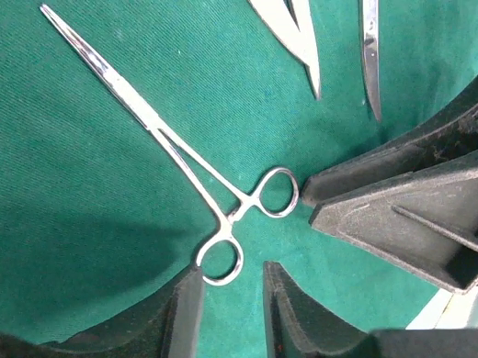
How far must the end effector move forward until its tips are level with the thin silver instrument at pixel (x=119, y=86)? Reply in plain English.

Still 2.3 cm.

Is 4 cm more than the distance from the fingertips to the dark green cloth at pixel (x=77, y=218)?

no

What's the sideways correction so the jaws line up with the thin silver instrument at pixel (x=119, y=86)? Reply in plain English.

3.3 cm left to line up with the thin silver instrument at pixel (x=119, y=86).

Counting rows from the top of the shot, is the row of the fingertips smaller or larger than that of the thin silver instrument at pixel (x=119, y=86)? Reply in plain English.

The row number is larger for the fingertips.

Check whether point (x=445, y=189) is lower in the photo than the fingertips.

No.

